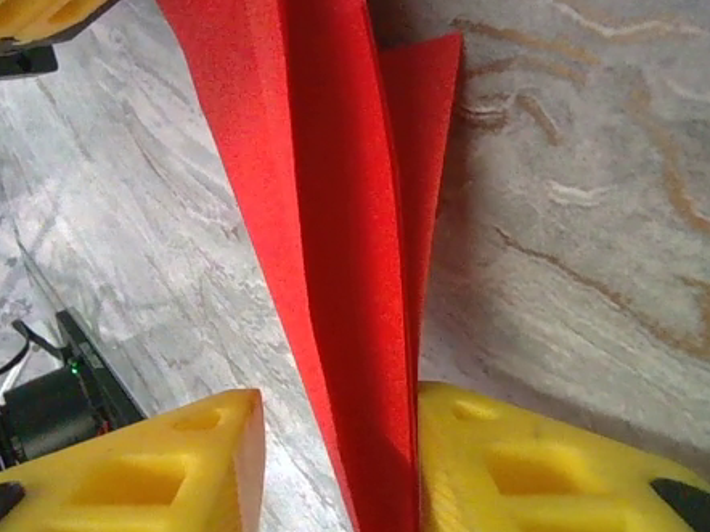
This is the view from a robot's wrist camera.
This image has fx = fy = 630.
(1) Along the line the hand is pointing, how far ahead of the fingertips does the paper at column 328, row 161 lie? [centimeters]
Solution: 1.7 cm.
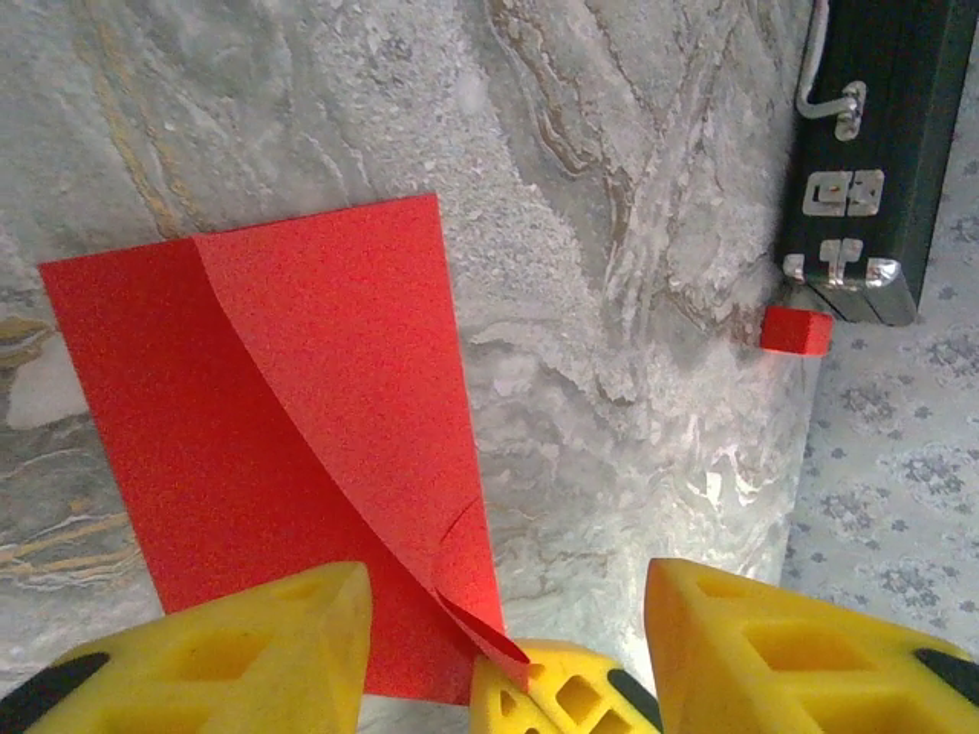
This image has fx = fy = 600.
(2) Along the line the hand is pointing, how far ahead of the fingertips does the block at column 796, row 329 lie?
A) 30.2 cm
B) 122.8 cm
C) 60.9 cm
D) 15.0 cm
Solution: A) 30.2 cm
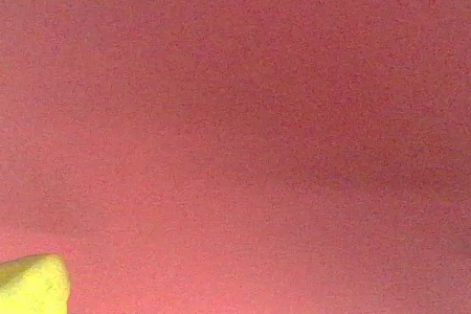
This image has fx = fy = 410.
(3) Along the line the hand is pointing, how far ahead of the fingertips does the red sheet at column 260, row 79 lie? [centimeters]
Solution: 1.1 cm.
